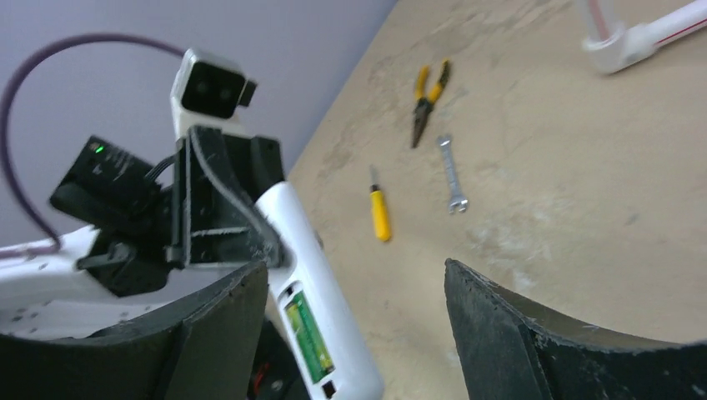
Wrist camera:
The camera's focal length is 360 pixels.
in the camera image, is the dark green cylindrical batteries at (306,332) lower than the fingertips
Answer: yes
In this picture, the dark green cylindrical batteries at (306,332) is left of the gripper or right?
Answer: left
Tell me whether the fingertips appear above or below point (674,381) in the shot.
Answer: above
